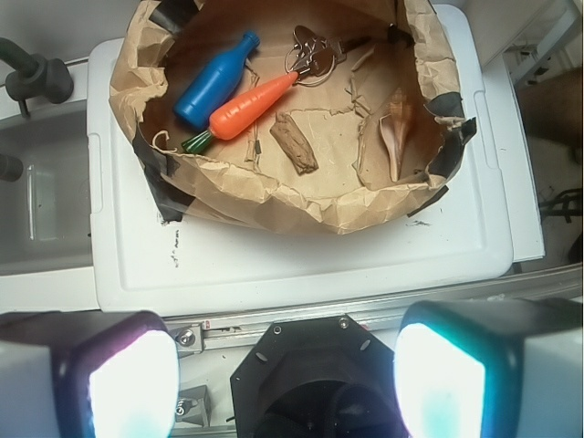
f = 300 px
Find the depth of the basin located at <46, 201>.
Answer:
30 centimeters
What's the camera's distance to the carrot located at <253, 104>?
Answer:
28 centimeters
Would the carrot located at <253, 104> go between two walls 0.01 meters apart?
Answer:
nope
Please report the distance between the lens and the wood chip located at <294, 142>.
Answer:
29 centimeters
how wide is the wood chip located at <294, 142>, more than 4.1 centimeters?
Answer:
nope
